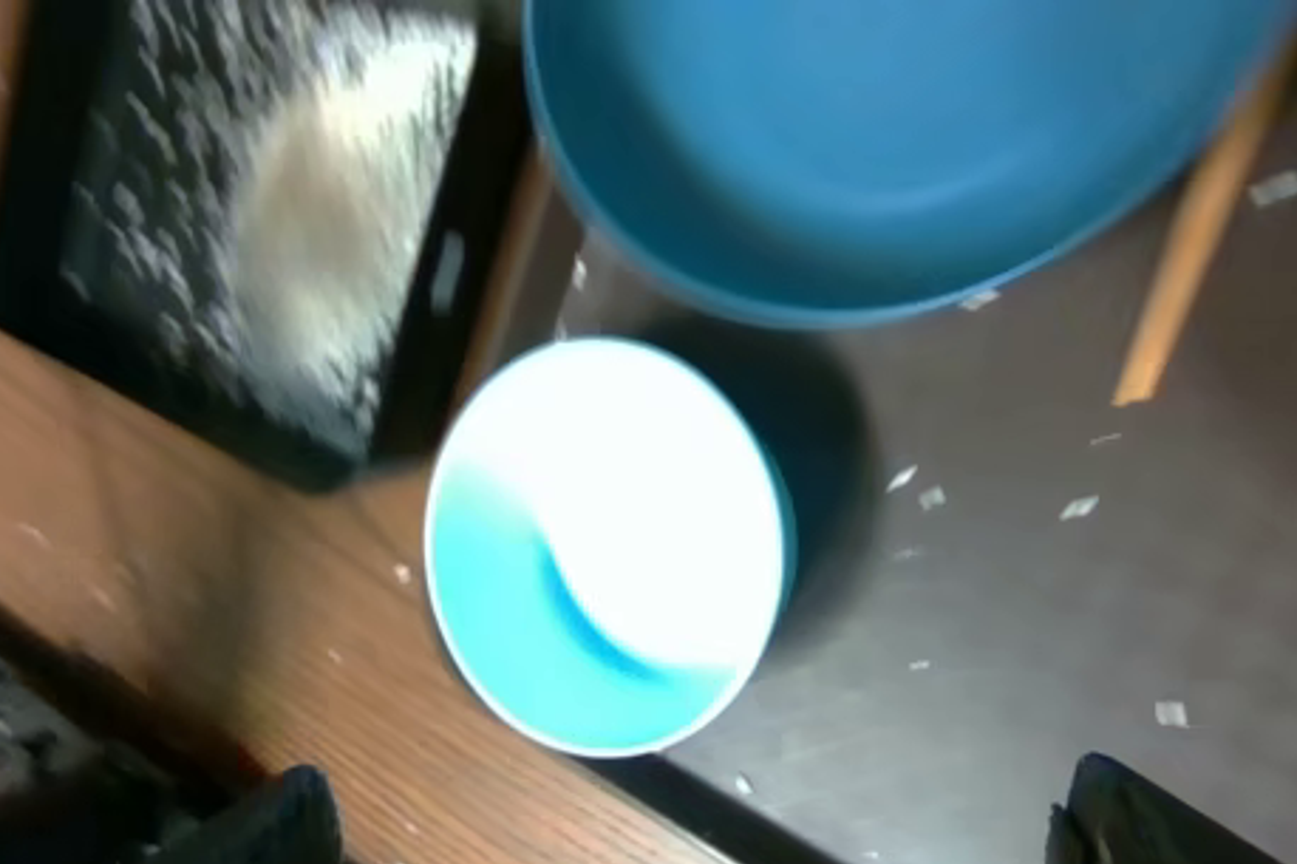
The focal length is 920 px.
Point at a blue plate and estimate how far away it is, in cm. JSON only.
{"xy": [839, 157], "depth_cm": 27.3}
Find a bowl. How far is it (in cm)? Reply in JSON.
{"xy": [607, 499], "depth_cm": 31.2}
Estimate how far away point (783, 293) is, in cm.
25.9
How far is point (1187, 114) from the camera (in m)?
0.21
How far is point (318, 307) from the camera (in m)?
0.37
